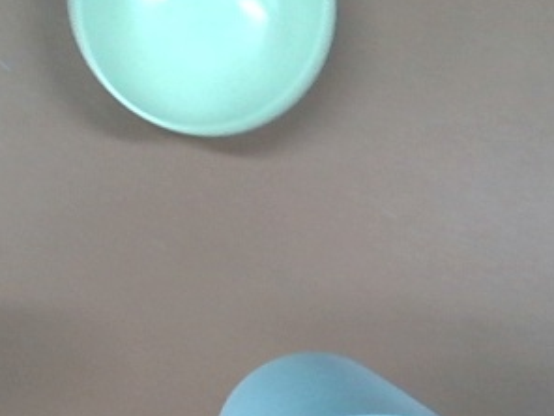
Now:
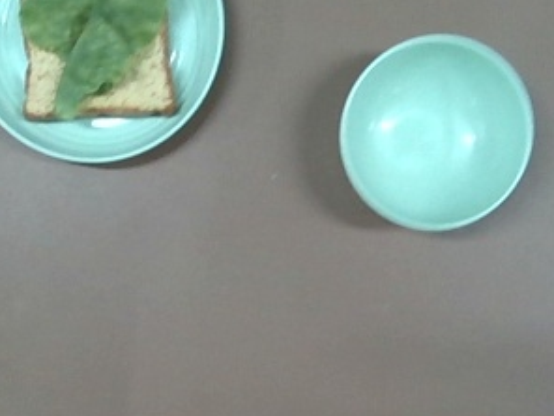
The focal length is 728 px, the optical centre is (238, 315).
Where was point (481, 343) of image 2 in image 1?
[284, 290]
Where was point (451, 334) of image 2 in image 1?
[245, 278]
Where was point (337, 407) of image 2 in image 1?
[100, 373]
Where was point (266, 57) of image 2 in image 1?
out of view
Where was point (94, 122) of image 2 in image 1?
out of view
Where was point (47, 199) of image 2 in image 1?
out of view
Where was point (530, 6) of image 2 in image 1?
out of view
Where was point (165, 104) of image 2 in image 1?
out of view
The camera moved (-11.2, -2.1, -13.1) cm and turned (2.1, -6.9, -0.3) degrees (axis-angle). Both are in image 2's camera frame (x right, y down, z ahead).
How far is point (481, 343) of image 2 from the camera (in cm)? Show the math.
Match in image 1: (284, 290)
Lens distortion: small
Corrected for the turn = (284, 290) rotated by (-2.1, 6.9, 0.3) degrees = (373, 317)
Shift in x = 373 - 481 = -108 px
Pixels from centre = 373 - 238 = 135 px
Depth = (focal length × move right - pixels from centre × move ahead) / shift = (728 × (-11.2) - 135 × (-13.1)) / (-108) = (-8153.6 - (-1768.5)) / (-108) = -6385.1 / (-108) = 59.1 cm
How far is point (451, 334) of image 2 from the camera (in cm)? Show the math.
Match in image 1: (245, 278)
Lens distortion: small
Corrected for the turn = (245, 278) rotated by (-2.1, 6.9, 0.3) degrees = (333, 305)
Shift in x = 333 - 451 = -118 px
Pixels from centre = 333 - 238 = 95 px
Depth = (focal length × move right - pixels from centre × move ahead) / shift = (728 × (-11.2) - 95 × (-13.1)) / (-118) = (-8153.6 - (-1244.5)) / (-118) = -6909.1 / (-118) = 58.6 cm
